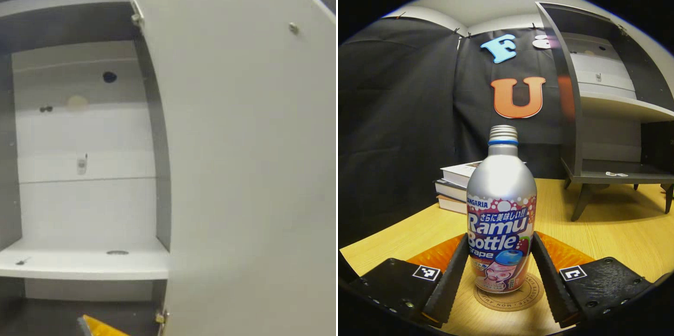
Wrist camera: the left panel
Work out whether the spot at pixel (x=34, y=100) or the spot at pixel (x=16, y=328) is the more distant one. Answer: The spot at pixel (x=34, y=100)
The spot at pixel (x=101, y=243) — depth? Use centimetres. Spell it out. Answer: Sixty-one centimetres
Report the depth value at the spot at pixel (x=111, y=76). Use centimetres. Spell it out. Answer: Seventy-one centimetres
How much is the distance from the spot at pixel (x=155, y=136) to the spot at pixel (x=16, y=328)? Use centimetres. Spell it out. Answer: Sixty centimetres
Please tell me the depth of the spot at pixel (x=155, y=136) as seen from the camera. Use centimetres. Spell it out. Answer: Sixty-seven centimetres
Under 40 centimetres from the camera, the spot at pixel (x=76, y=72)? Answer yes or no. Answer: No
